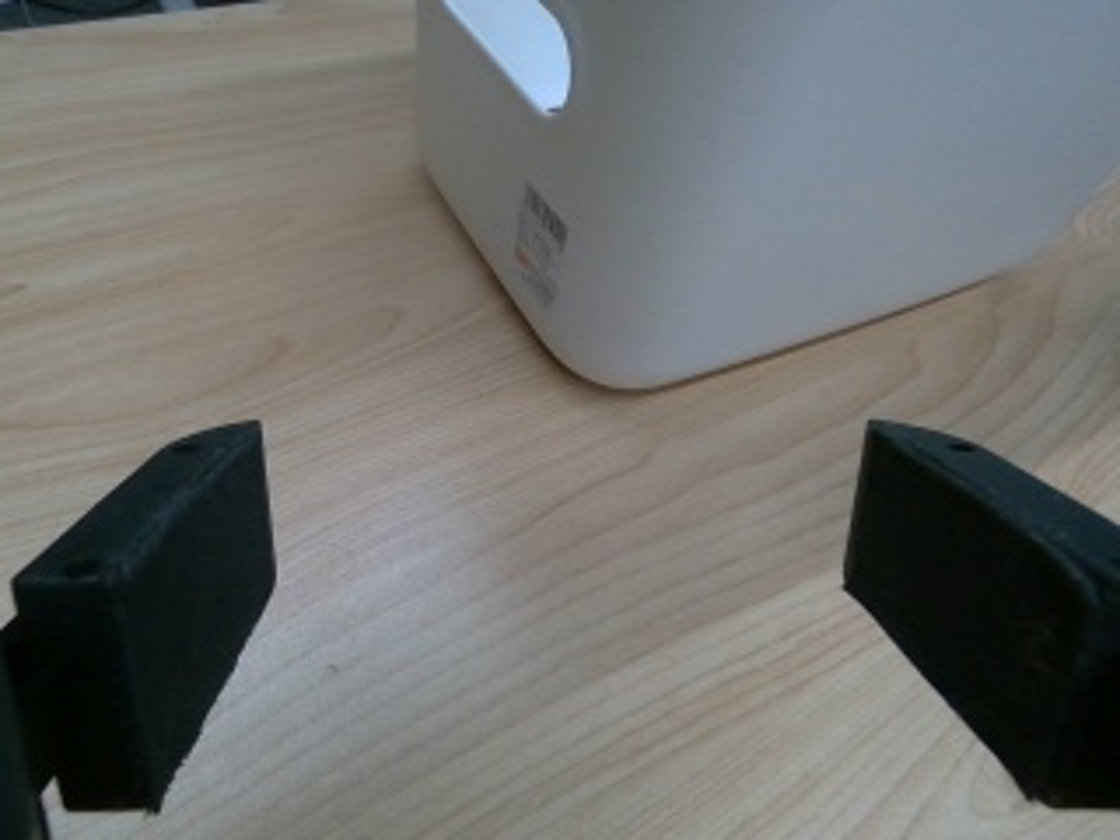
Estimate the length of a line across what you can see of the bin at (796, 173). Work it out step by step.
Real size ≈ 24.9 cm
Opposite edges: (442, 194), (1090, 194)
Apparent size = 1090 − 442 = 648 px
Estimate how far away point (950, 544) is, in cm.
7.8
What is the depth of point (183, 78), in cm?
35.5
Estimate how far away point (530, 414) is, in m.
0.261
